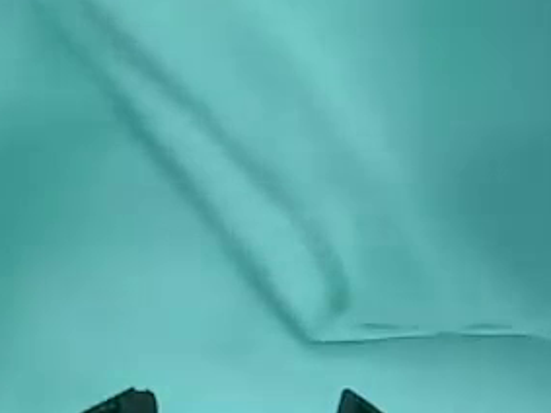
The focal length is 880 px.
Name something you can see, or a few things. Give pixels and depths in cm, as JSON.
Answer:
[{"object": "teal shirt", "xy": [357, 65], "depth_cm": 12.7}]

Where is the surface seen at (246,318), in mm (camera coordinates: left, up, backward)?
(5, -19, -151)

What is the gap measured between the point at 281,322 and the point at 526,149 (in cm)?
4.9

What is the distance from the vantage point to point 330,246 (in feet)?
0.47

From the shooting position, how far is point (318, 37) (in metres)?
0.12

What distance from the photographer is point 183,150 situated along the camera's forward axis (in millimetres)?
133

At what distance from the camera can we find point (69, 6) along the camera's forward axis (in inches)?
4.78

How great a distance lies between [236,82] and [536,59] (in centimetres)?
4.2

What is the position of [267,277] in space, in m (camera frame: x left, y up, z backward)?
(0.001, -0.012, -0.146)

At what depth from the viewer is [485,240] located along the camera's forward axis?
14.4 centimetres

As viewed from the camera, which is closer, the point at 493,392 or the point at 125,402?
the point at 125,402

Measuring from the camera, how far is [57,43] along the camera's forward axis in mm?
124

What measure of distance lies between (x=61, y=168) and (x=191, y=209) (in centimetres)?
2.1

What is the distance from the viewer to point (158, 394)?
6.27 inches

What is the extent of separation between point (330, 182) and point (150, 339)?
4.4cm

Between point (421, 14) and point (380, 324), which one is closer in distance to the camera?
point (421, 14)

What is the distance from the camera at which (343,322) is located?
0.15 m

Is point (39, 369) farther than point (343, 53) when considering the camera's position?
Yes
